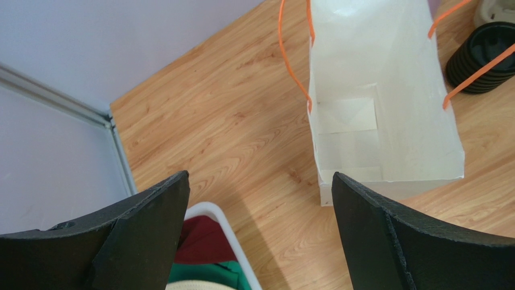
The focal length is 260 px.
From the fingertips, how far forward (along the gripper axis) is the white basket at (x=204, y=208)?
about 11.3cm
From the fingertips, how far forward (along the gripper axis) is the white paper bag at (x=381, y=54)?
about 27.1cm
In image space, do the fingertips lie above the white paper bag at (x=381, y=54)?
no
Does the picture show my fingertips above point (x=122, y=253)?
yes
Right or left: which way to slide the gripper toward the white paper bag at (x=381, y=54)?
right
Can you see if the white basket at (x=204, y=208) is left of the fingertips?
yes
